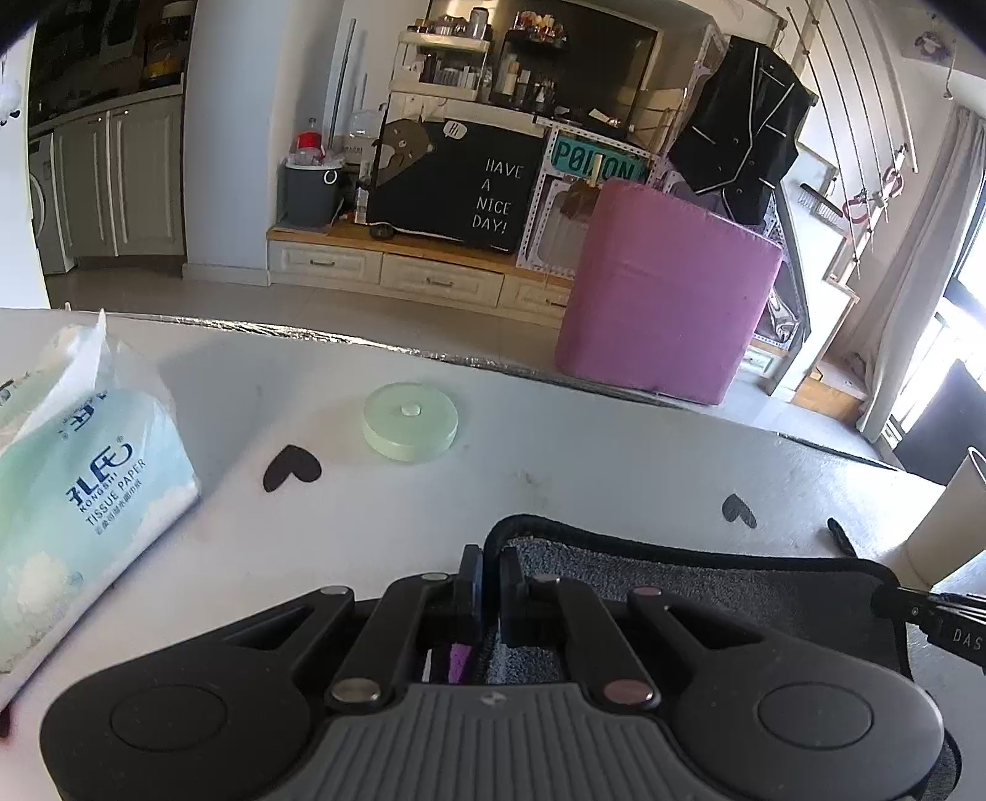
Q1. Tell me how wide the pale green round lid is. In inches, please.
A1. 2 inches

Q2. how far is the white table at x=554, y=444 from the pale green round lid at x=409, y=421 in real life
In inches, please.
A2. 3 inches

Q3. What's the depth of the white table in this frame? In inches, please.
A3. 10 inches

